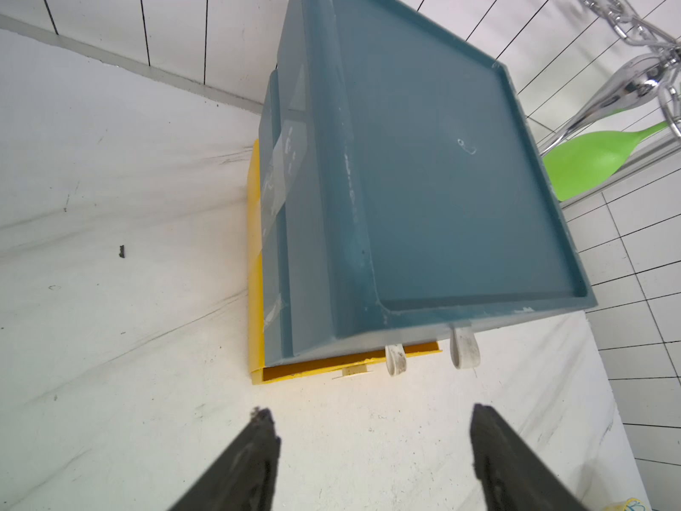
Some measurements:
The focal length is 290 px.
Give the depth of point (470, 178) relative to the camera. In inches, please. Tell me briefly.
The z-distance from the camera to point (470, 178) is 6 in.
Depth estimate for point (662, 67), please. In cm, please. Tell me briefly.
The depth of point (662, 67) is 26 cm.
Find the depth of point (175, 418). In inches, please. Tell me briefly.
The camera is separated from point (175, 418) by 10 in.
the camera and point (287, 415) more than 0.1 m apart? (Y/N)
Y
